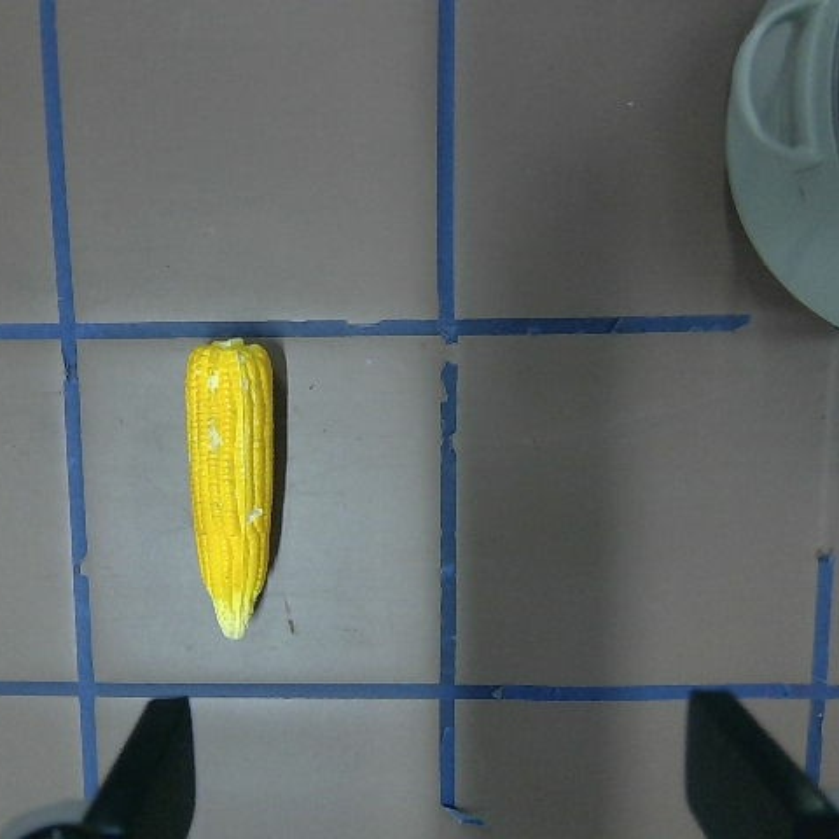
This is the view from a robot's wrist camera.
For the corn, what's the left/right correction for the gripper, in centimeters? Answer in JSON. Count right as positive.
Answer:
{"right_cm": -9.5}
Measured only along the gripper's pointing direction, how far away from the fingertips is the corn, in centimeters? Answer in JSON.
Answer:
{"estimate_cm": 31.1}
